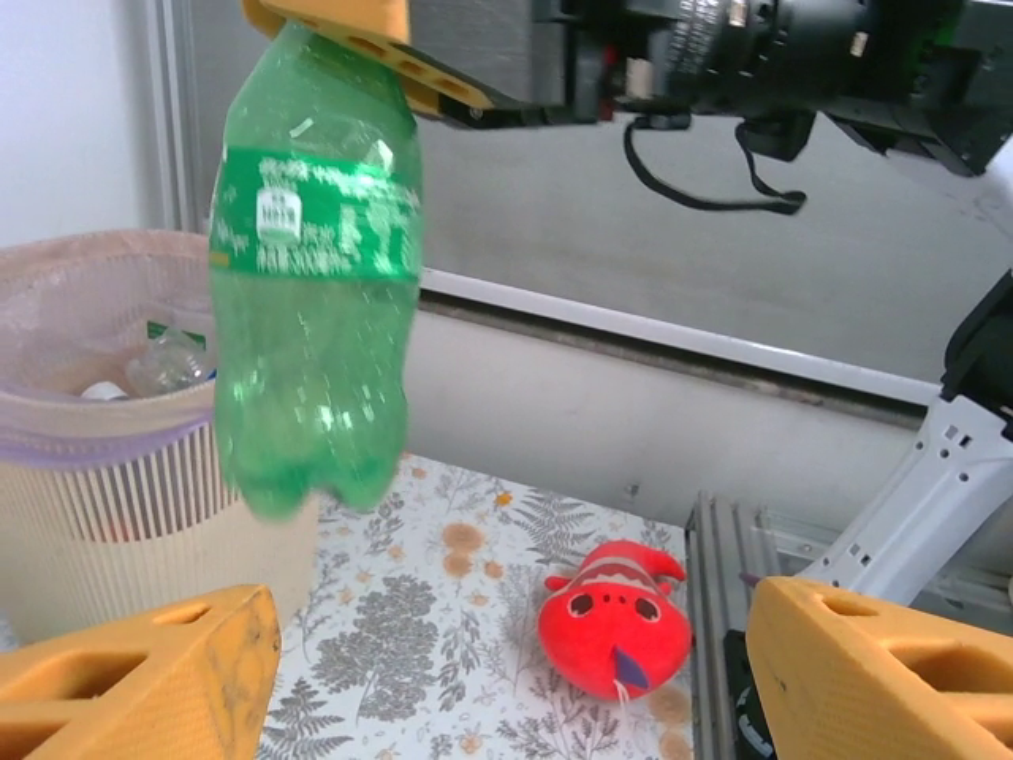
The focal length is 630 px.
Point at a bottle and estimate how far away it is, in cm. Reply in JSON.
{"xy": [318, 189], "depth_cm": 15.5}
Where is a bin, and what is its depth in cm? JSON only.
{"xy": [124, 523], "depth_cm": 36.6}
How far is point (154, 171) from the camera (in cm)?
77.5
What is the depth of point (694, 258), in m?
0.74
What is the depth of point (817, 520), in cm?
88.4
